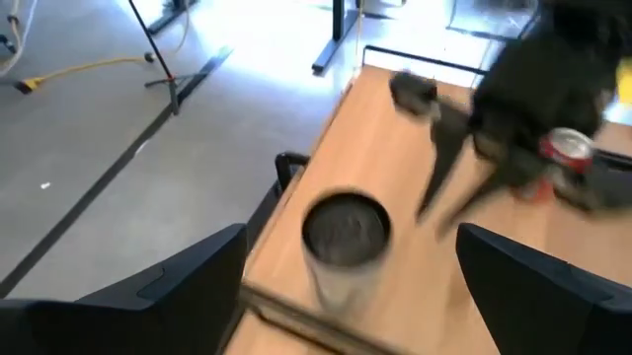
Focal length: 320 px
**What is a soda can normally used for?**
It is used to hold a fizzy drink.

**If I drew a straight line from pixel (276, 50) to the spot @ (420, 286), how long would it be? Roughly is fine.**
2.1 m.

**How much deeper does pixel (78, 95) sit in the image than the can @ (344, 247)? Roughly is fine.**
1.9 m.

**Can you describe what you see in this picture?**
A blurry view over a wooden tabletop shows a pale container with a dark top, a red and silver can and a dark robotic gripper, with a grey floor beyond.

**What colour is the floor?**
Grey

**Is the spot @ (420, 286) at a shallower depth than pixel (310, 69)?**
Yes.

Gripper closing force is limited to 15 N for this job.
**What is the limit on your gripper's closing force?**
The closing force is limited to 15 N.

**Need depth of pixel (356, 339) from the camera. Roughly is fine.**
0.3 m.

